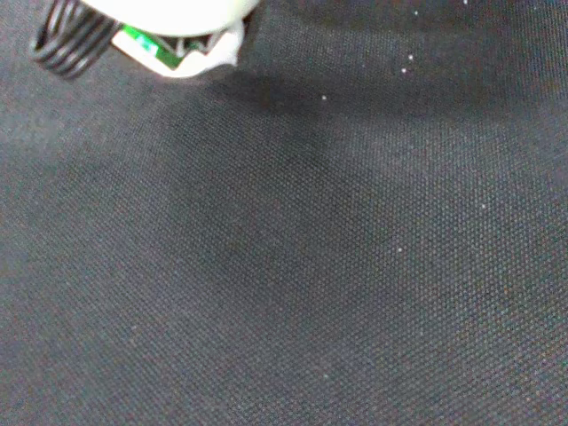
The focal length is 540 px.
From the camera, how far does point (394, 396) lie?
3.48 inches

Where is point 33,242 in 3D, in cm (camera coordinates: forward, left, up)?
(11.3, 5.2, -0.6)

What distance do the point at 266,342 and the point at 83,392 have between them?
33 millimetres

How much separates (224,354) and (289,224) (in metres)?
0.028

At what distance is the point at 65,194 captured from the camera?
4.63 inches

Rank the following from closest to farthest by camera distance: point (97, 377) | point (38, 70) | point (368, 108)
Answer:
point (97, 377)
point (368, 108)
point (38, 70)

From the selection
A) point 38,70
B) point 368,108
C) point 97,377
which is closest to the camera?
point 97,377

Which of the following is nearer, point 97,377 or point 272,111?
point 97,377

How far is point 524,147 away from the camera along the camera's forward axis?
108mm

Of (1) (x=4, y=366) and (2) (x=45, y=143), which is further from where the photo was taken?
(2) (x=45, y=143)

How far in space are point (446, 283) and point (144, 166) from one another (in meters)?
0.067

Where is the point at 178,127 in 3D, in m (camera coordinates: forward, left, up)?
(0.123, 0.024, 0.020)

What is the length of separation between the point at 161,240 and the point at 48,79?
59 millimetres

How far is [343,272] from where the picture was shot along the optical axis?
0.328ft

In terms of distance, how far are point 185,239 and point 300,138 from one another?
0.033 meters

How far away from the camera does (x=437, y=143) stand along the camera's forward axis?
4.37 inches

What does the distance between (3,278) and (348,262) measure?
0.226 ft

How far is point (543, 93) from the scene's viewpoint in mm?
113

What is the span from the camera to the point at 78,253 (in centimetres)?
11.0

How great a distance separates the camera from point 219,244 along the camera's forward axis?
0.350ft

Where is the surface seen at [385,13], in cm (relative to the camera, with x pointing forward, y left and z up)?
(13.1, -2.4, 4.8)

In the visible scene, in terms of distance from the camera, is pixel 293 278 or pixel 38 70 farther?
pixel 38 70

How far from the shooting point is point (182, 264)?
106 millimetres
